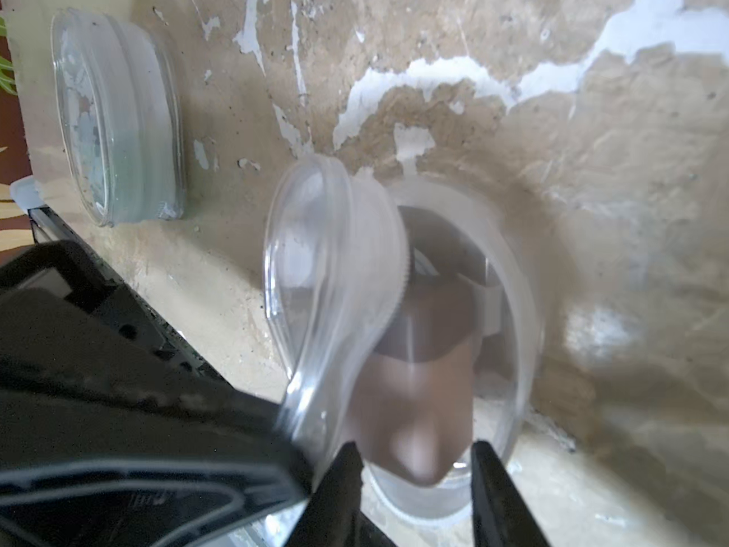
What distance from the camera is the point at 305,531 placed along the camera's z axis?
71 mm

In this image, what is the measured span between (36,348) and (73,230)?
429mm

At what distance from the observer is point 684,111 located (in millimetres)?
67

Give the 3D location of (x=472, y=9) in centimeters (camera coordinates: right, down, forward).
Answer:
(2.8, -6.5, 9.2)

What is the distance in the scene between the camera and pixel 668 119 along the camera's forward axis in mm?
69

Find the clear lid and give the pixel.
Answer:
(329, 286)

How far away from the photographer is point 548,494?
0.109 meters

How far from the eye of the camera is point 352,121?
0.427 feet

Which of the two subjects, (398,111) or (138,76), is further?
(138,76)

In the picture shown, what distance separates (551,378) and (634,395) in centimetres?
2.0

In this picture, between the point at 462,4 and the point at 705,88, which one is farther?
the point at 462,4

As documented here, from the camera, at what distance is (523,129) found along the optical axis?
0.090 m

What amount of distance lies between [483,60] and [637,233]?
0.056 m

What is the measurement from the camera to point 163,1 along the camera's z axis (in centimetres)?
20.5

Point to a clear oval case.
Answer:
[524,322]

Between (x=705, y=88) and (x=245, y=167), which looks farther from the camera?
(x=245, y=167)

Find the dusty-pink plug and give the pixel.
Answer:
[428,379]

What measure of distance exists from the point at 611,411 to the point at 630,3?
0.088 m

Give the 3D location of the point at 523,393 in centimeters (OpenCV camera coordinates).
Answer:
(4.6, 3.2, 10.6)

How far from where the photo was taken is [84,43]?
0.608 ft
